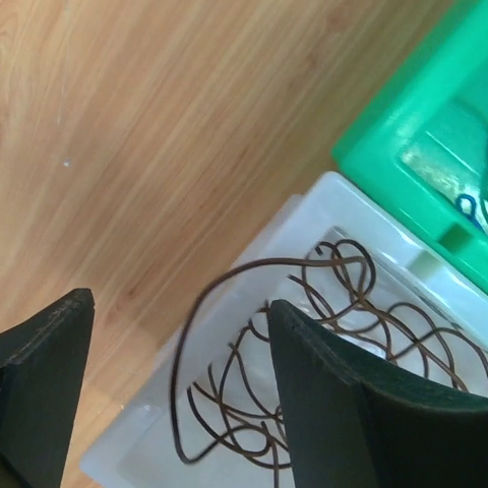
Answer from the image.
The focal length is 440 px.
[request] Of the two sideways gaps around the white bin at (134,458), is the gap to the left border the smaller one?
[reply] yes
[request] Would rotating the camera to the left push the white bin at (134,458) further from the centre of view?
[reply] no
